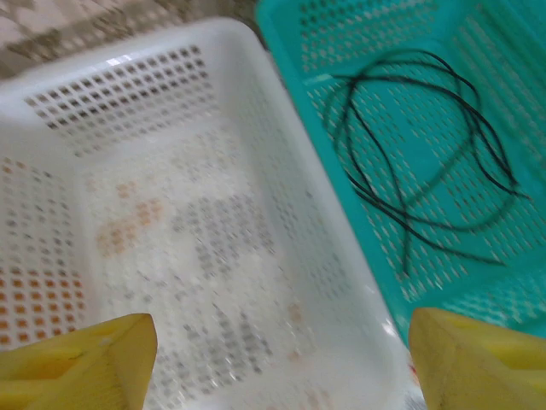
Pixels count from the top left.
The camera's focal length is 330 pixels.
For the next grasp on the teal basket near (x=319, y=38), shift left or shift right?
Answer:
right
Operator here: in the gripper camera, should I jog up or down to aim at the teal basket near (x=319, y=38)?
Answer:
up
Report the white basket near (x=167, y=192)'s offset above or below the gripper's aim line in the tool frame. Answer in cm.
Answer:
7.1 cm down
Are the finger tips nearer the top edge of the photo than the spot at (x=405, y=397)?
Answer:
yes
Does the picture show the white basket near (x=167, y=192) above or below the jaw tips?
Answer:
above
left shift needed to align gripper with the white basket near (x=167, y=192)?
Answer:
yes
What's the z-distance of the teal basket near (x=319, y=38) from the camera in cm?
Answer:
36.4 cm
